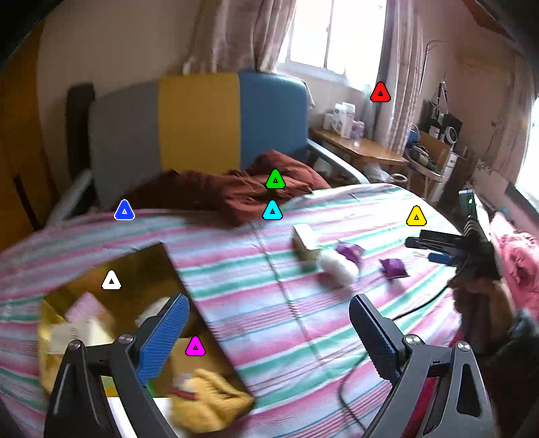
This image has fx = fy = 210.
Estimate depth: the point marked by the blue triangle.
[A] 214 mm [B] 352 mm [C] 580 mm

C

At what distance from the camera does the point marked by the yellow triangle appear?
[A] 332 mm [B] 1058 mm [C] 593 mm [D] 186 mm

C

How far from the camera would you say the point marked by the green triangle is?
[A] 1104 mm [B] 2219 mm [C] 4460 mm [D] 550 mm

D

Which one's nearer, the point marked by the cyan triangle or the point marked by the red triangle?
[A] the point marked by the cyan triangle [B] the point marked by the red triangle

A

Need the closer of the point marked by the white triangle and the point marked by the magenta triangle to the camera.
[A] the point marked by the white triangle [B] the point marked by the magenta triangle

B

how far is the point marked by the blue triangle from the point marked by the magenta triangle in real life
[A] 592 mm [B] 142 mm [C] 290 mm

A

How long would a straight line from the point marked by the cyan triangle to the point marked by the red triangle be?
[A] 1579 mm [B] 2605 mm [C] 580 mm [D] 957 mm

A

